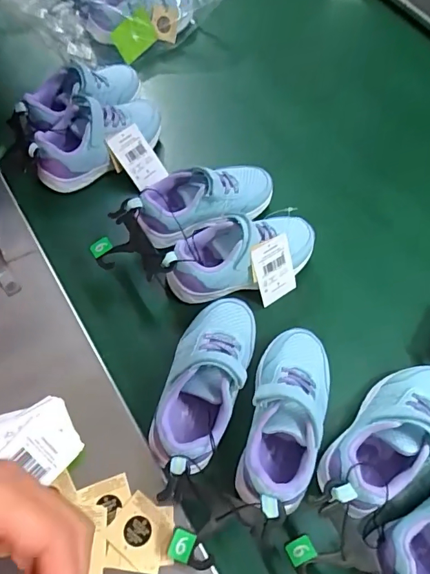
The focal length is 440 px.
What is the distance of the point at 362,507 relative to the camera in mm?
391

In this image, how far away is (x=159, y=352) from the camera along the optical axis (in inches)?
20.21

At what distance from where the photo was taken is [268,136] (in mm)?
794

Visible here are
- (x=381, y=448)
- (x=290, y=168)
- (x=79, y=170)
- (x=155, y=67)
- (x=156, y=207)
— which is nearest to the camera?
(x=381, y=448)

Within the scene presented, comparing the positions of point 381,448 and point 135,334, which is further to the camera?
point 135,334

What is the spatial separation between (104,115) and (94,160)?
0.185 ft

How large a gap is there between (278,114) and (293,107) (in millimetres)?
34

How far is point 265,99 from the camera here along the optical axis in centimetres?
75.0

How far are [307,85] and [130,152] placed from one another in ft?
1.337

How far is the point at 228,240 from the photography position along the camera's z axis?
20.06 inches

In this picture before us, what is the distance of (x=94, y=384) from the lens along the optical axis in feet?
2.309

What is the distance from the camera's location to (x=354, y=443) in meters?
0.402

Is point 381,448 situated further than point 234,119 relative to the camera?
No

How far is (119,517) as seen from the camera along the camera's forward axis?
373mm

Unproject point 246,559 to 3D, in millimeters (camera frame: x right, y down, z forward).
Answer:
(28, 242, 386)

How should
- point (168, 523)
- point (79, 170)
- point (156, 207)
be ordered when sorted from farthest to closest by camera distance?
1. point (79, 170)
2. point (156, 207)
3. point (168, 523)

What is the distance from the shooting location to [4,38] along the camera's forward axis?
2.408ft

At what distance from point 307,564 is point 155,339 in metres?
0.270

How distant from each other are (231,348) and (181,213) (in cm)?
17.3

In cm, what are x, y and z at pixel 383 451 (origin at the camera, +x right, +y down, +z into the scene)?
(16.5, 16.1, 42.8)

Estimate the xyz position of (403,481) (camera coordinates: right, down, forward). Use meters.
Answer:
(0.164, 0.170, 0.382)

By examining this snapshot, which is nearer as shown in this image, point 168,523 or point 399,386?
point 168,523

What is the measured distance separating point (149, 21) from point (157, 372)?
535mm
